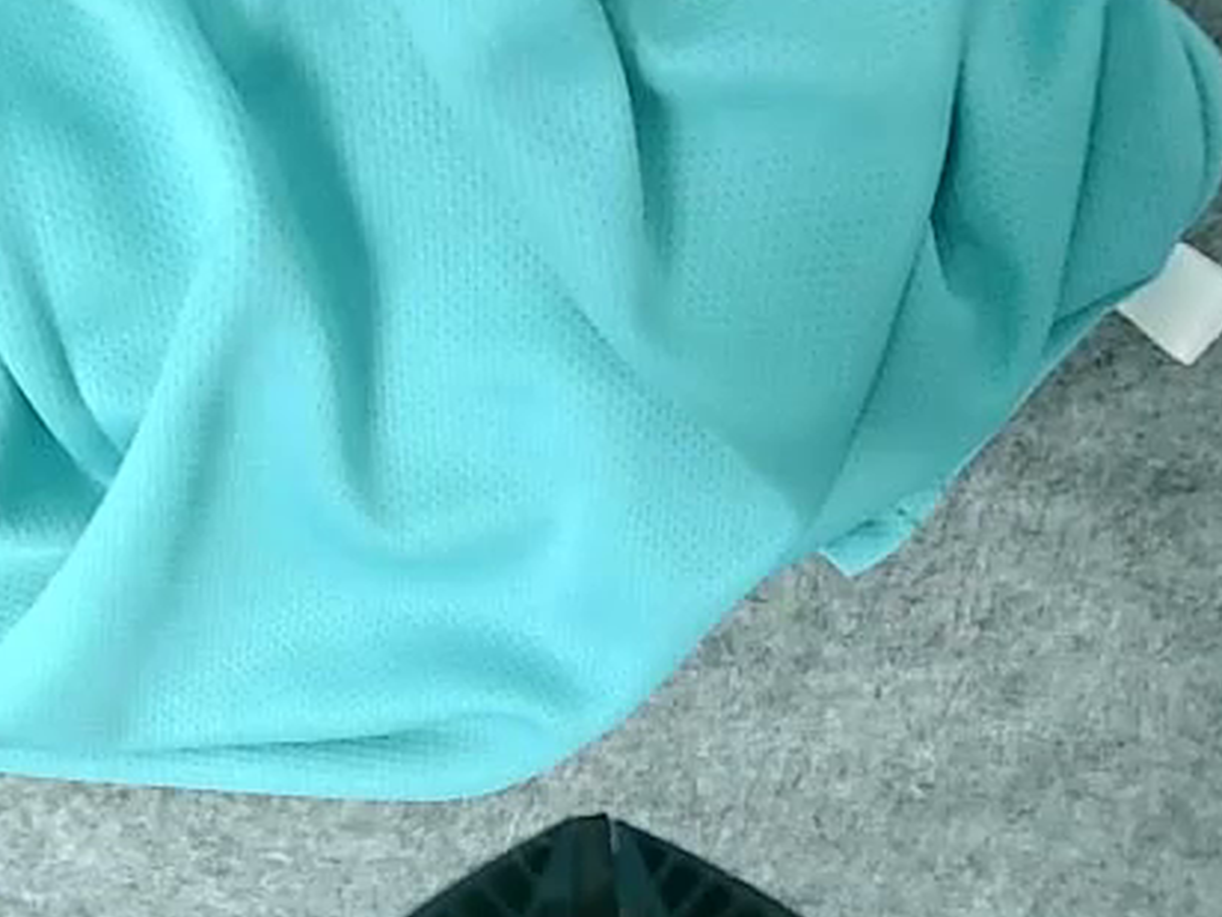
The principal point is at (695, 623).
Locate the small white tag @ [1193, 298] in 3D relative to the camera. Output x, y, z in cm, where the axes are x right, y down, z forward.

[6.5, -4.2, 17.4]

